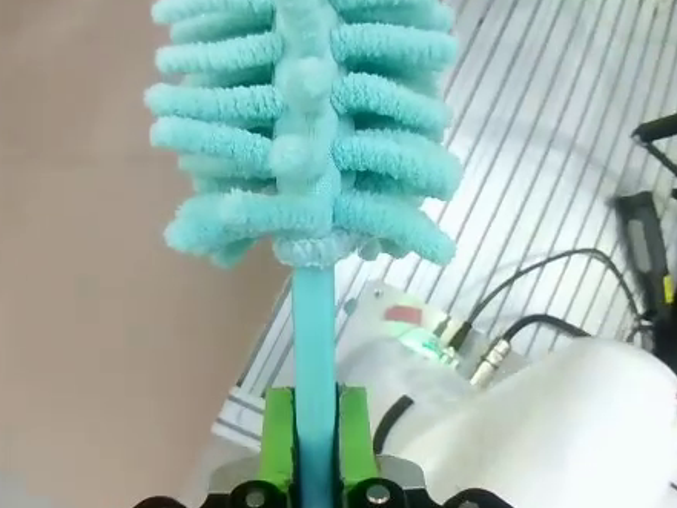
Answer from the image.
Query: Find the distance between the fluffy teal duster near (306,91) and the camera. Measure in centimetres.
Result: approximately 9.9 cm
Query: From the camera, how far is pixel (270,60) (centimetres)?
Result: approximately 10.3 cm
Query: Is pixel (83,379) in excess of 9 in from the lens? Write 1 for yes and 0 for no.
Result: 1
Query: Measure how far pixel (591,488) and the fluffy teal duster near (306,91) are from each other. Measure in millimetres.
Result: approximately 263 mm
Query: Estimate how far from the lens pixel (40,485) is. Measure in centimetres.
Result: approximately 42.3 cm
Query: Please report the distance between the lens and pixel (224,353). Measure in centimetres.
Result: approximately 46.1 cm
